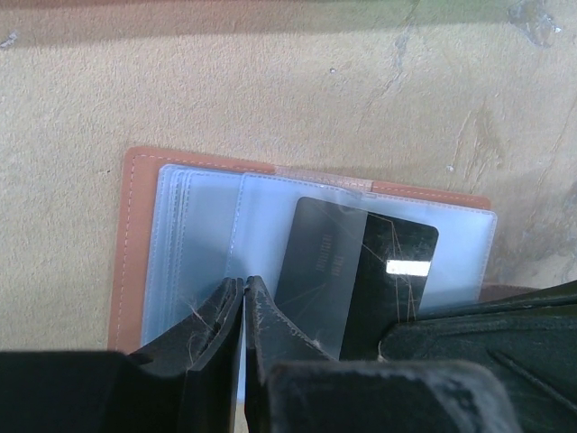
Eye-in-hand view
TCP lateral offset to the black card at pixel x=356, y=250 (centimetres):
4.6 right
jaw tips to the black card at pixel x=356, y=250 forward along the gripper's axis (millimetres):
15
